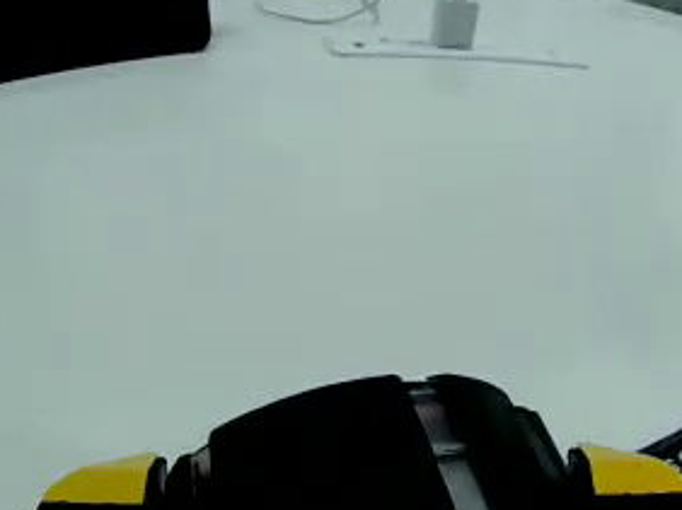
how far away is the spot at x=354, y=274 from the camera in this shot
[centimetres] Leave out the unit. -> 23.1
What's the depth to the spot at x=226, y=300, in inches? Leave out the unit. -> 8.4
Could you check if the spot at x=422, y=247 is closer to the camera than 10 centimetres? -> No.
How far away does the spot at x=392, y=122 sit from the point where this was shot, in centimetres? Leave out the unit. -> 34.8
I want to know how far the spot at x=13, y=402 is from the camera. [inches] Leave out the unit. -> 6.4
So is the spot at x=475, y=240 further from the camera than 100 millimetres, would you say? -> Yes.
